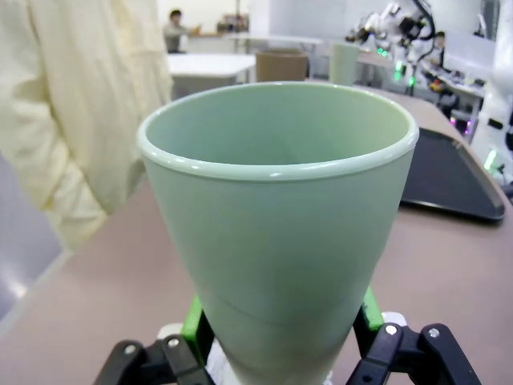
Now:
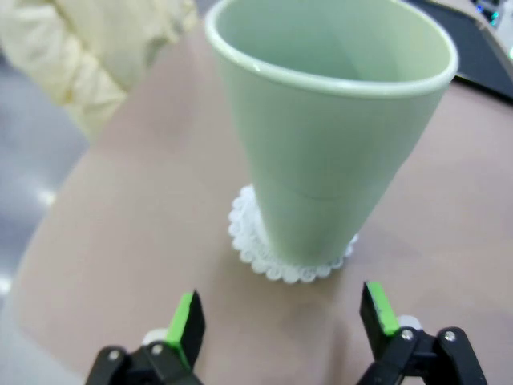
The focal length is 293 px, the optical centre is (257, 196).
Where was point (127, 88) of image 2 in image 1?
[108, 207]
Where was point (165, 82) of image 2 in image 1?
[143, 215]
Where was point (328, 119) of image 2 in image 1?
moved
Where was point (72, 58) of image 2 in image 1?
[57, 166]
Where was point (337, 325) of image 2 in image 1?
out of view
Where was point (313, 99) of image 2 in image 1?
moved
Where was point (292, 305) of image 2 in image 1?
out of view
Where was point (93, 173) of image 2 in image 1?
[62, 300]
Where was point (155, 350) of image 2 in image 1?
on the gripper
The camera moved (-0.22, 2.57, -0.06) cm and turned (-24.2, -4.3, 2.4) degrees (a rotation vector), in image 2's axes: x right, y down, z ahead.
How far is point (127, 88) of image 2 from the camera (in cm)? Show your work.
Match in image 1: (108, 207)
Lens distortion: too large to triangulate
Estimated depth: about 55.1 cm
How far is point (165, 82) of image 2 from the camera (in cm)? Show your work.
Match in image 1: (143, 215)
Lens distortion: too large to triangulate
Estimated depth: about 32.5 cm
